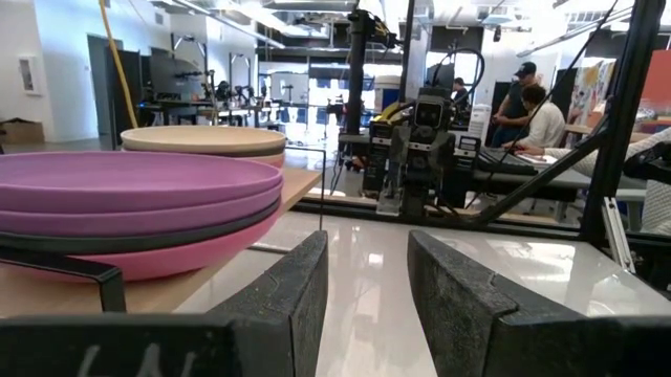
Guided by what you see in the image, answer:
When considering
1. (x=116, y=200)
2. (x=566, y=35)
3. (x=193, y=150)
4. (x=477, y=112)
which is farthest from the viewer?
(x=566, y=35)

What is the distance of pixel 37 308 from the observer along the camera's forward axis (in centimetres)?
16.6

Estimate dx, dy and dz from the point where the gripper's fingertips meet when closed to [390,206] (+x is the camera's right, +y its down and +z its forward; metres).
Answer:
(0.110, 0.015, 0.675)

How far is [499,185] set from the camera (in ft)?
3.34

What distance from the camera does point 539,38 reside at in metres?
4.81

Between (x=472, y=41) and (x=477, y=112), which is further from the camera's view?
(x=472, y=41)

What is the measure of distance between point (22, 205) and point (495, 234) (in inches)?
29.26

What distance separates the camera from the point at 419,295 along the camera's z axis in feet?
0.30

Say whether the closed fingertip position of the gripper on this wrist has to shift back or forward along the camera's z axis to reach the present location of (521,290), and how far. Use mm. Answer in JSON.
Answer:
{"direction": "back", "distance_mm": 43}

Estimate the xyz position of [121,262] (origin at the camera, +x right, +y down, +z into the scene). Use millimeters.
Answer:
(-109, 35, 169)

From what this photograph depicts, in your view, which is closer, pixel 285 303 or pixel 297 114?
pixel 285 303

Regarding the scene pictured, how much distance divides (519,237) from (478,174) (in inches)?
14.38

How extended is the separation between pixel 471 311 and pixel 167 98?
437.8 cm

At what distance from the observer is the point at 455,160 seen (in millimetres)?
599

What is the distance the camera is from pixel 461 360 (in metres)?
0.07

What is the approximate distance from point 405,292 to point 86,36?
6412mm

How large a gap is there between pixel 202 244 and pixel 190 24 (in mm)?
5633

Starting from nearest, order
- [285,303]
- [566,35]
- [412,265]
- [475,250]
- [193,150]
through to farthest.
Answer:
1. [285,303]
2. [412,265]
3. [193,150]
4. [475,250]
5. [566,35]

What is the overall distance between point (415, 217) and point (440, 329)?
2.232 feet

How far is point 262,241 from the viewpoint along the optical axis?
61.9cm

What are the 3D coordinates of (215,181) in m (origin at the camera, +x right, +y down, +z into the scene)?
(-0.111, -0.009, 0.305)

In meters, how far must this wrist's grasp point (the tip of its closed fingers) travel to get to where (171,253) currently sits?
0.12

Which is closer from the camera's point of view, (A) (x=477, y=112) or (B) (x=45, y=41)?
(A) (x=477, y=112)

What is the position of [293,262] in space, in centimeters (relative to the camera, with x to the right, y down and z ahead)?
(-1.1, 1.7, 8.1)

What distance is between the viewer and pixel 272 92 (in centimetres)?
463.9

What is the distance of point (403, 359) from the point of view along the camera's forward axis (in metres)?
0.36

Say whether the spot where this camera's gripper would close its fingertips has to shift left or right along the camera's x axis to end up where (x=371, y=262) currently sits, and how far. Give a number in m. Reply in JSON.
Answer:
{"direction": "right", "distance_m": 0.045}
